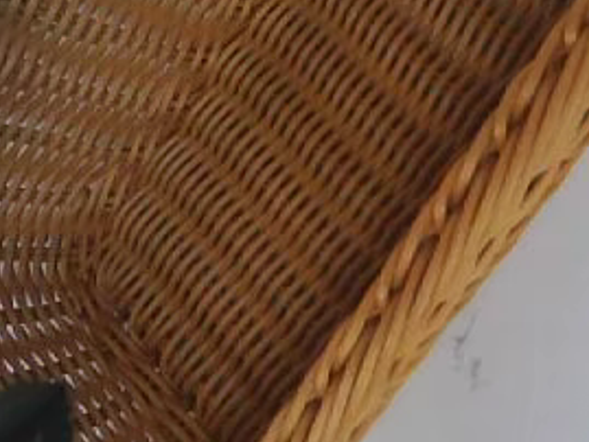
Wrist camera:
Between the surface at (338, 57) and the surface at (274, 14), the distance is 3.0 centimetres.
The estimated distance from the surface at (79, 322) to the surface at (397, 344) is 16.2 centimetres.
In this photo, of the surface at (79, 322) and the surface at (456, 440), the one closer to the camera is the surface at (456, 440).
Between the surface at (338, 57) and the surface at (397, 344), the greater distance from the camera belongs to the surface at (338, 57).
